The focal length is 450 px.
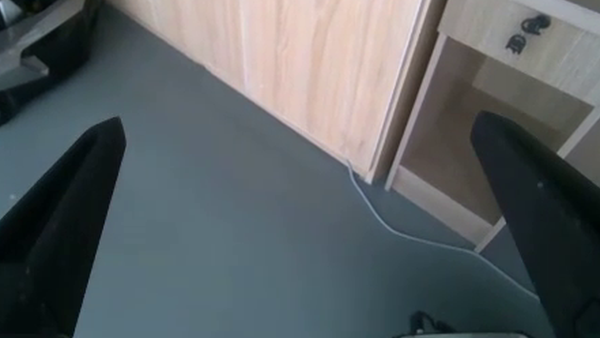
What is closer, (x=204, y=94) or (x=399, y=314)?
(x=399, y=314)

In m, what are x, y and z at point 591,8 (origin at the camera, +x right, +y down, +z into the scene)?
(0.417, -0.232, 0.691)

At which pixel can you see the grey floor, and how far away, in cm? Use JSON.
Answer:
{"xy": [226, 251], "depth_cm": 116.5}

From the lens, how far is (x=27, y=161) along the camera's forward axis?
124.3 centimetres

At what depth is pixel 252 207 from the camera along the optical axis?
1246 mm

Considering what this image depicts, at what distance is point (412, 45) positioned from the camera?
2.976ft

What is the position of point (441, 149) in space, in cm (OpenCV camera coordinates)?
(37.0, -5.4, 124.9)

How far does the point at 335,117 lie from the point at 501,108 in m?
0.480

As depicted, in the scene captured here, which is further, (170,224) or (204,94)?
(204,94)

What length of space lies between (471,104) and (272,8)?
2.123 feet

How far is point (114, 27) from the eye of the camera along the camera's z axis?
159.8 centimetres

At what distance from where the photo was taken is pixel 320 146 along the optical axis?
1385mm

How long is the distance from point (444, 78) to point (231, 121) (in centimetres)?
65.2

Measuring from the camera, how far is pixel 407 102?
3.517ft

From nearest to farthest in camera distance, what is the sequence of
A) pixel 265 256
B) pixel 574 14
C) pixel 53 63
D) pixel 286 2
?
1. pixel 574 14
2. pixel 286 2
3. pixel 265 256
4. pixel 53 63

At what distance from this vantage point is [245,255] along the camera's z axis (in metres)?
1.166

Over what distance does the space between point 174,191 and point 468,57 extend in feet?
2.708

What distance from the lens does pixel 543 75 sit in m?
0.800
